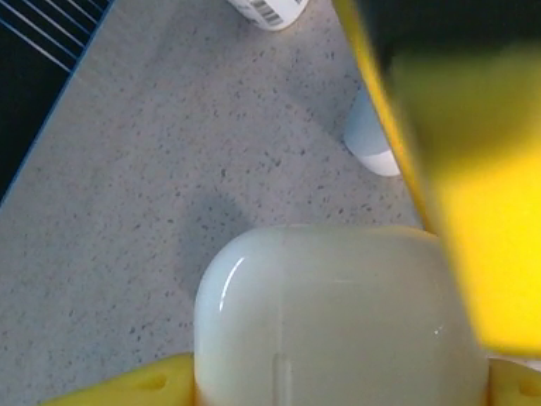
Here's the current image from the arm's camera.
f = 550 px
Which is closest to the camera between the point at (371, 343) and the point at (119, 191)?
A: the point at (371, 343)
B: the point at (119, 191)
A
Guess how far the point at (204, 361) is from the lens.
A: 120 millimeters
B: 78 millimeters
B
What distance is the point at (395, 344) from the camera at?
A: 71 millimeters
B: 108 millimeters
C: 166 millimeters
A
